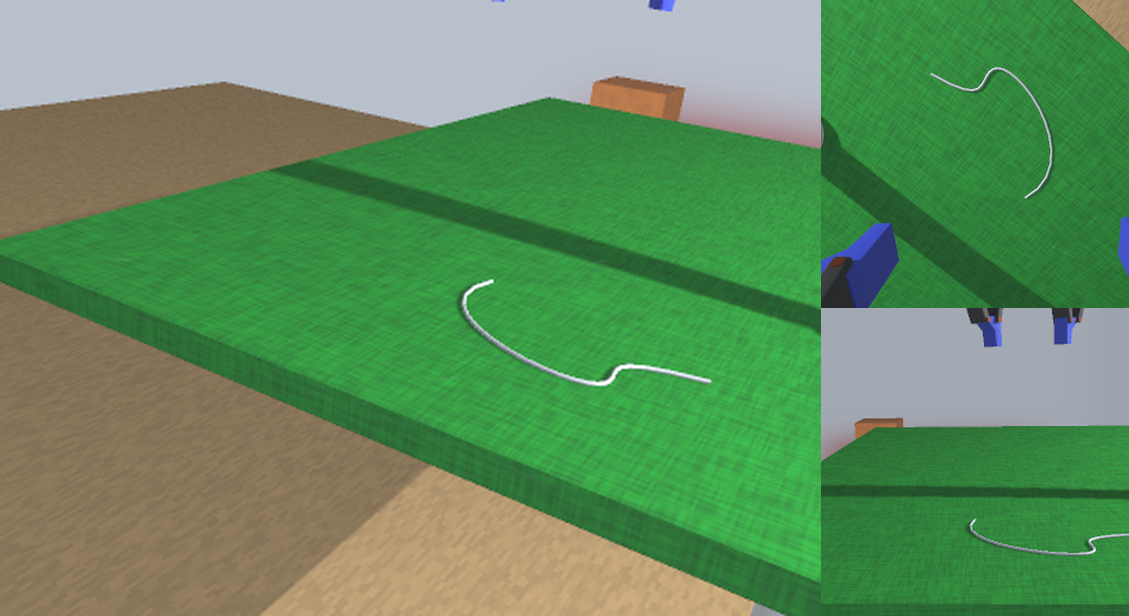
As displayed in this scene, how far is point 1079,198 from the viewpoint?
0.360 metres

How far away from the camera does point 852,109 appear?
38.8cm

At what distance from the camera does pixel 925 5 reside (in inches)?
12.70

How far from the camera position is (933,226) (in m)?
0.424

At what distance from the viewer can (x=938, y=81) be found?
349 millimetres

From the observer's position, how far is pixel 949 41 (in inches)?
12.98

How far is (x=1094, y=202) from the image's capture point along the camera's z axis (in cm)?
35.7

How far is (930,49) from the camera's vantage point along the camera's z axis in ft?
1.110

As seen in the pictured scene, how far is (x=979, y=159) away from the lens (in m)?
0.373
